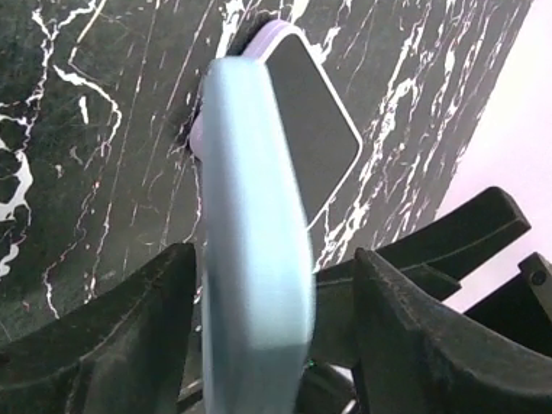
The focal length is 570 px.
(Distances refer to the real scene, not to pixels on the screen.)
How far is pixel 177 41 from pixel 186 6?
14mm

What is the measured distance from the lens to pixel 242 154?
10.7 centimetres

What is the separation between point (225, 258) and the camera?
0.099 m

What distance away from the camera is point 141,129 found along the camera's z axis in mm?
227

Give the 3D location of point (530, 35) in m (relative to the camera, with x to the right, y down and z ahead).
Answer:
(0.279, -0.188, 0.610)

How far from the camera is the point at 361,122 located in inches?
15.37

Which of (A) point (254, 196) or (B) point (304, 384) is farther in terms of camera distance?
(B) point (304, 384)

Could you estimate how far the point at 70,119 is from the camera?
0.647 ft

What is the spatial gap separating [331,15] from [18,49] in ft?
0.573

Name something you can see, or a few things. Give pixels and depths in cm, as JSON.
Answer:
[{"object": "light blue phone case", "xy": [254, 274], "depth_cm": 9.3}]

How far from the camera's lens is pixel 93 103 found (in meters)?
0.202

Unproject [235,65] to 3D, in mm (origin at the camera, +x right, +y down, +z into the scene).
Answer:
(-9, -31, 124)

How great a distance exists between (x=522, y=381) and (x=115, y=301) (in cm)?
6.8

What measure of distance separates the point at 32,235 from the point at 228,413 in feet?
0.432

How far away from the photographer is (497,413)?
0.054m

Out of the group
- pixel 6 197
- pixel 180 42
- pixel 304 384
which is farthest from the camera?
pixel 304 384

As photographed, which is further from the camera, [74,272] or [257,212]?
[74,272]

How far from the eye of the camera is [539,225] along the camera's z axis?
0.641m
